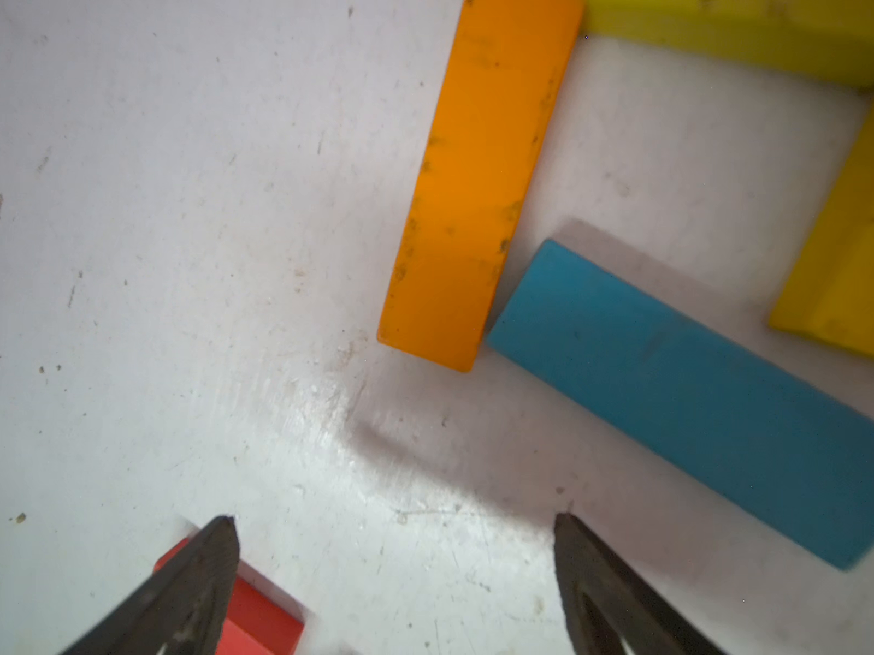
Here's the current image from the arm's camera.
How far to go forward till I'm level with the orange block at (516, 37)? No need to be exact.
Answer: Approximately 0.05 m.
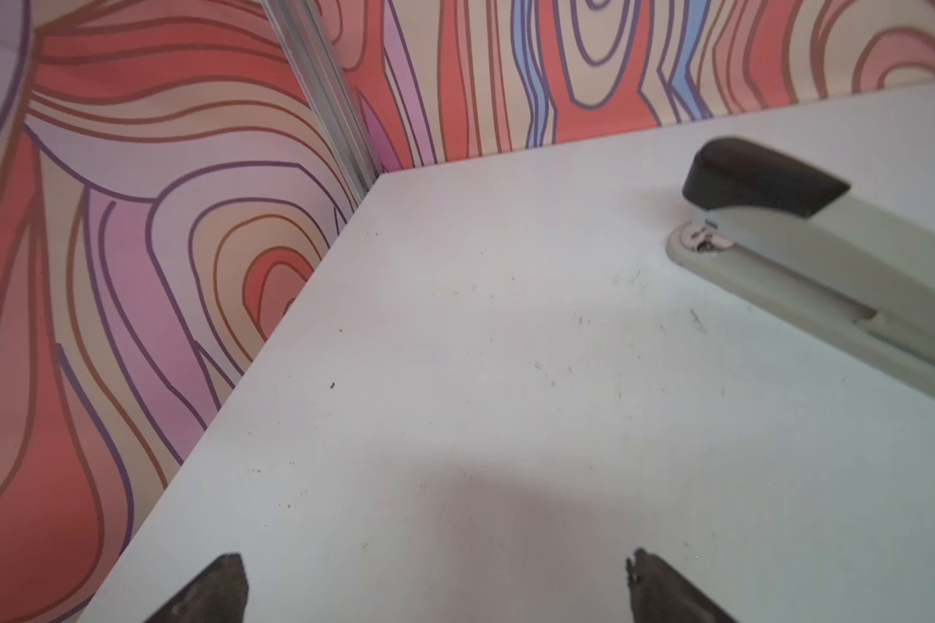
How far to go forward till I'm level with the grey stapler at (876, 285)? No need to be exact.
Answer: Approximately 0.09 m.
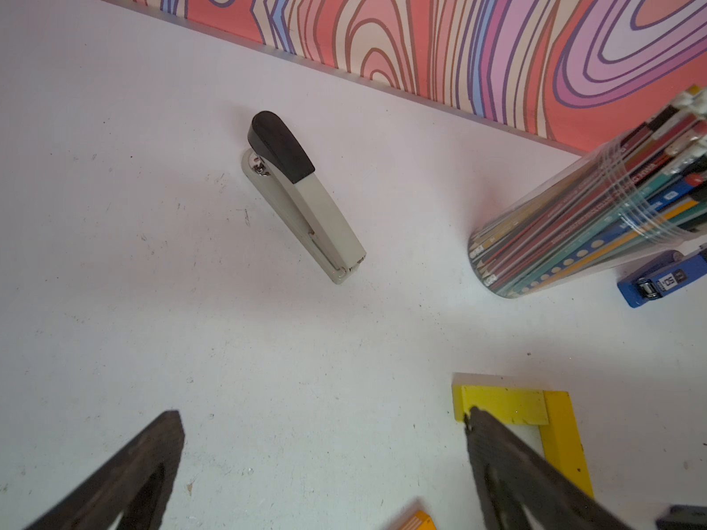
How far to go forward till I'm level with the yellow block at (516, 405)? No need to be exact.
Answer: Approximately 0.12 m.
